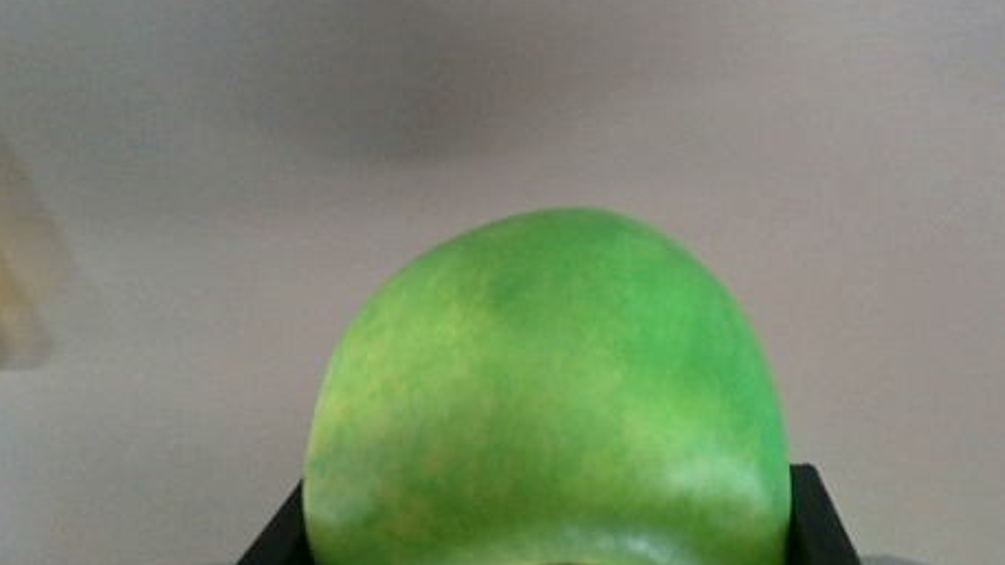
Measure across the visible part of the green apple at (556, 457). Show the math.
Real span ≈ 7.5 cm
Edges: (313, 551), (769, 375)
Span in the image = sqrt((769 - 313)^2 + (551 - 375)^2) = 489 px
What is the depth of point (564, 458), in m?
0.114
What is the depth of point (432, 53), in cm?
35.5
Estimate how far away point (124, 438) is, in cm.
52.8
